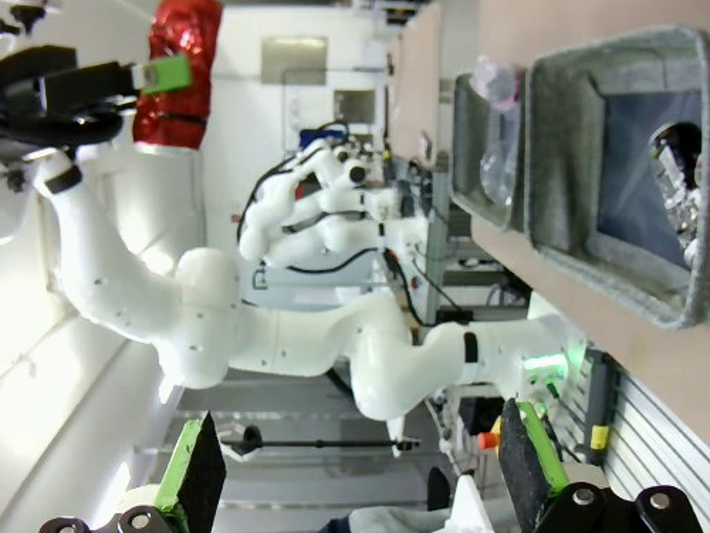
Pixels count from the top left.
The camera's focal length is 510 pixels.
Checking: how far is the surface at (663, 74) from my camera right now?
40.2 centimeters.
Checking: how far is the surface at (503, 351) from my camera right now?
88.8 centimeters.
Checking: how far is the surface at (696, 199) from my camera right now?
33.5 centimeters.
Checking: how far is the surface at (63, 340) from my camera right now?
245.9 centimeters.
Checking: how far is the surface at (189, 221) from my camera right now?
512.9 centimeters.
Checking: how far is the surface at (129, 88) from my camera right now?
32.5 centimeters.
